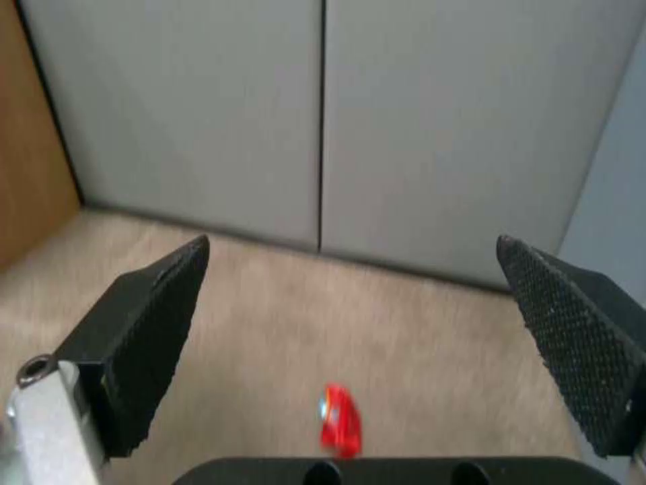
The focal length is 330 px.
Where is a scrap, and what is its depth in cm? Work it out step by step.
Pixel: (340, 418)
Endpoints: (322, 421), (361, 421)
Apparent span = 361 - 322 = 39 px
Real span ~ 5.1 cm
Depth = focal length * real span / apparent span = 330 * 5.1 / 39 = 43.2 cm
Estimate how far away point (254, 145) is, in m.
0.580
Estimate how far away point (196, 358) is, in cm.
49.0
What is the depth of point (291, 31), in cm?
47.5
